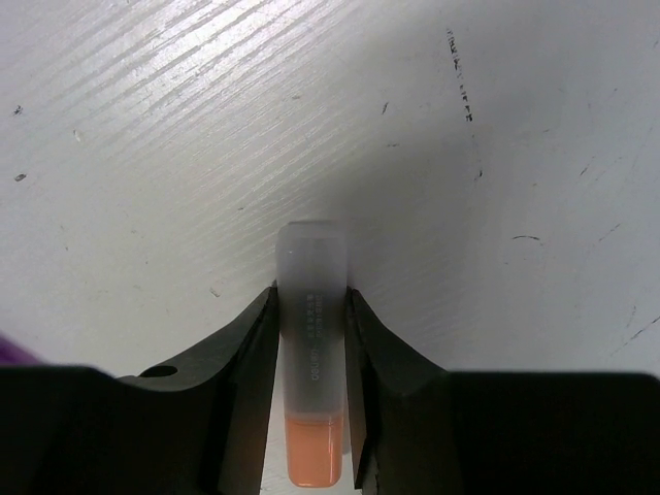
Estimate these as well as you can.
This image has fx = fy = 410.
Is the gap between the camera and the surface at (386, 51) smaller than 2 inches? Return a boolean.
false

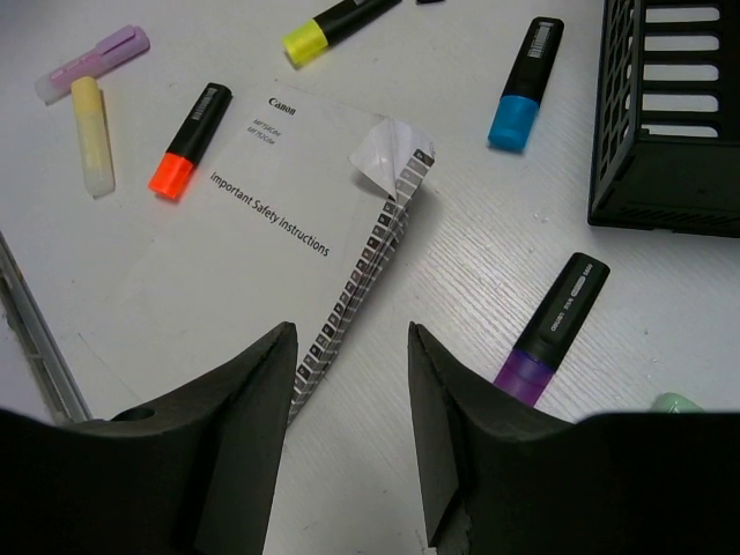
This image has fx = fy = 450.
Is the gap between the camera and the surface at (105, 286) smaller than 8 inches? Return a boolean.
false

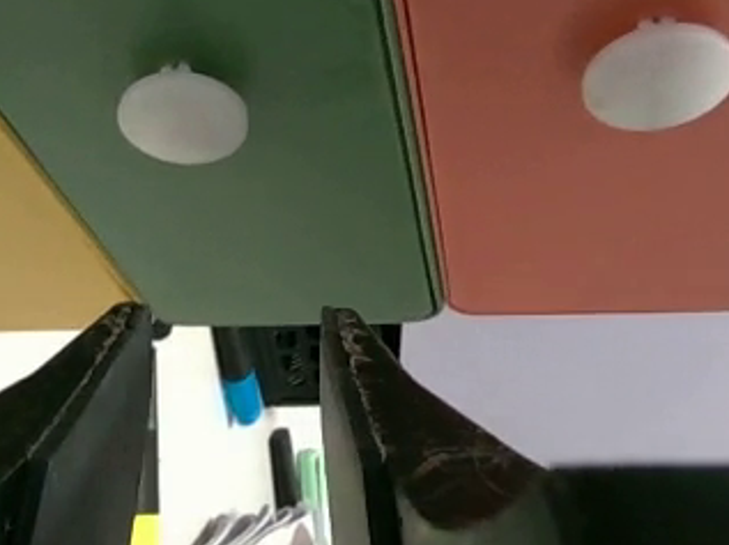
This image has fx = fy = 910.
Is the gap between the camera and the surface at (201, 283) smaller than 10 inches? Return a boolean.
true

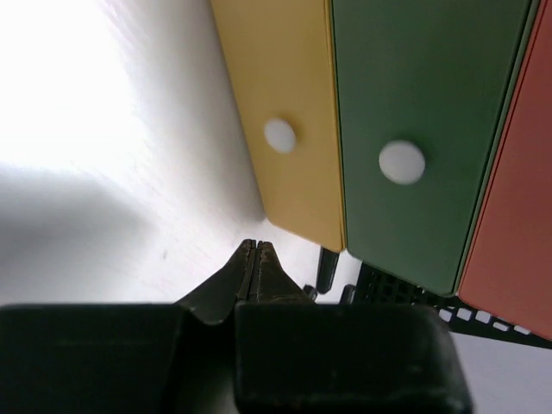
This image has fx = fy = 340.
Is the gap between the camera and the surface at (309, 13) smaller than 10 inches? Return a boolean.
true

